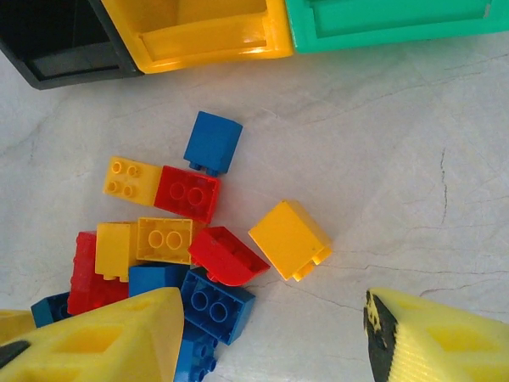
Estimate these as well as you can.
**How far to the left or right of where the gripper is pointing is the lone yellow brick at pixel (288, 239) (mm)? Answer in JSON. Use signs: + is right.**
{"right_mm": 11}

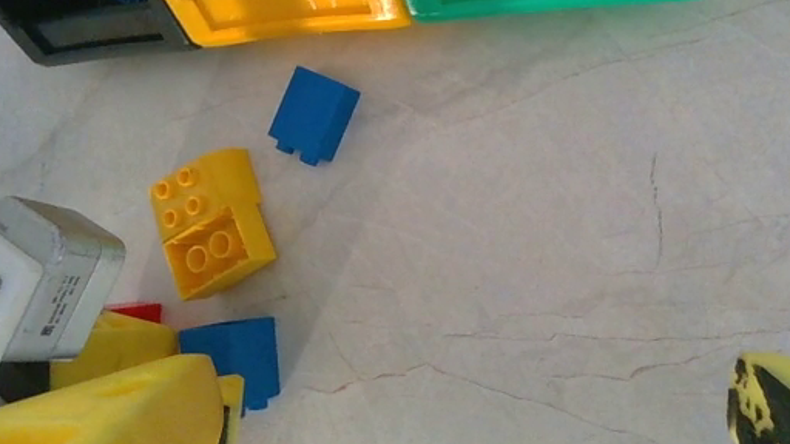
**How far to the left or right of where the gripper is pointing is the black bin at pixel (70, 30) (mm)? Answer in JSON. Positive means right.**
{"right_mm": -218}

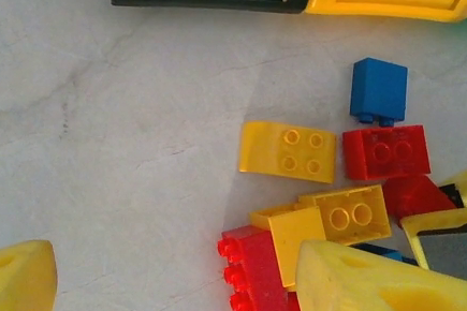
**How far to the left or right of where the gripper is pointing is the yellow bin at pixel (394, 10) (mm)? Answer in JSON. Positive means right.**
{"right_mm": 144}

